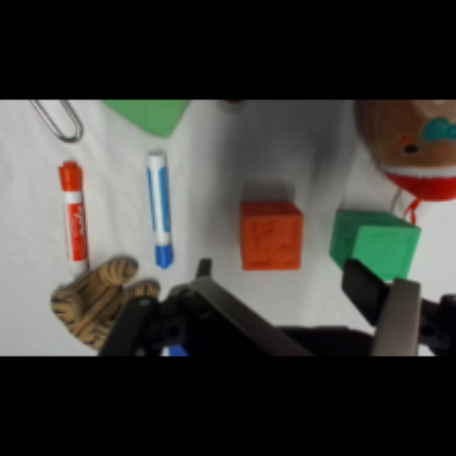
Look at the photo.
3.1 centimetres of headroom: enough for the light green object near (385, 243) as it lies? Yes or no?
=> no
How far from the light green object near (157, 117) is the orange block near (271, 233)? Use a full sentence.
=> The vector from the orange block near (271, 233) to the light green object near (157, 117) has a length of 15 centimetres.
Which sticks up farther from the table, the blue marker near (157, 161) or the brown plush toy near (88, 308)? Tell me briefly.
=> The one that's taller is the brown plush toy.
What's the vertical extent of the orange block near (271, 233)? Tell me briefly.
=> The orange block near (271, 233) rises 5 centimetres from the table.
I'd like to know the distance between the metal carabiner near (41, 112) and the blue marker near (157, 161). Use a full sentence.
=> Taking depth into account, the metal carabiner near (41, 112) and the blue marker near (157, 161) are 12 centimetres apart.
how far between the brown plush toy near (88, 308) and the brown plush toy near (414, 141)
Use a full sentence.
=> The segment joining the brown plush toy near (88, 308) and the brown plush toy near (414, 141) has a length of 33 centimetres.
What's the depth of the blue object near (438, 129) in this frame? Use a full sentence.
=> The z-distance from the camera to the blue object near (438, 129) is 18 centimetres.
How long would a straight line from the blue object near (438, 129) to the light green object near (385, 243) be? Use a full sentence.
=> The direct distance between the blue object near (438, 129) and the light green object near (385, 243) works out to 10 centimetres.
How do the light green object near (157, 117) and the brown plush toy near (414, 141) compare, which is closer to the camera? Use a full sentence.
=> Comparing how far the light green object near (157, 117) and the brown plush toy near (414, 141) are from the camera, the nearer is the brown plush toy.
